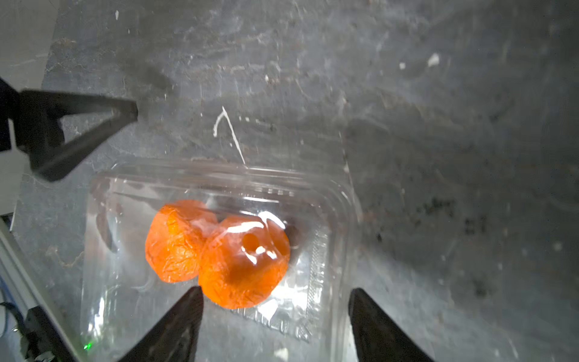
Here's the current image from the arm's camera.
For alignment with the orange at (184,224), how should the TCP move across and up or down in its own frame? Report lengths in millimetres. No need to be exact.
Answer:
Slide 66 mm left and 1 mm up.
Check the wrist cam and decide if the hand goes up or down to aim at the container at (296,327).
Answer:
Down.
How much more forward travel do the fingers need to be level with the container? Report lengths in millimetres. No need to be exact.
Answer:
Around 28 mm to go.
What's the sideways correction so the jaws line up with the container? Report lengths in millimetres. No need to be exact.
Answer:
For the container: 12 mm right.
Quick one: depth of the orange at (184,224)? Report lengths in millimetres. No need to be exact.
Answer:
Looks like 139 mm.
